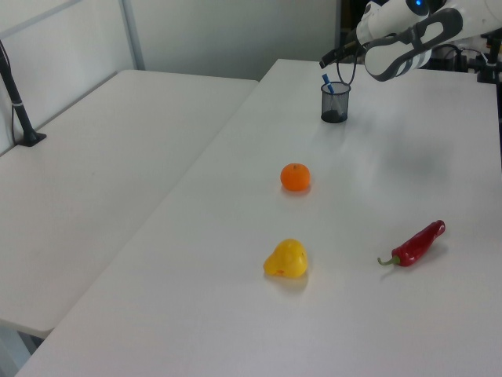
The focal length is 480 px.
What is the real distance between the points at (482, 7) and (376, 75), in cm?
26.9
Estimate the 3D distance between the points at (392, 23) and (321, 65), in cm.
28.5
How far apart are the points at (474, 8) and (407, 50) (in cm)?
15.7
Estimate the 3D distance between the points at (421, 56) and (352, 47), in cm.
20.5
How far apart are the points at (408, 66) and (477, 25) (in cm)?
19.5
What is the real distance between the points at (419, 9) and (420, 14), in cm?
1.4
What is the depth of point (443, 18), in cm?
99.1
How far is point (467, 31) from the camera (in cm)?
98.9
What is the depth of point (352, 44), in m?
1.290
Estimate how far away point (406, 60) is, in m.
1.085
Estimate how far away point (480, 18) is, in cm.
96.4
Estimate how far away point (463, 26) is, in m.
0.982
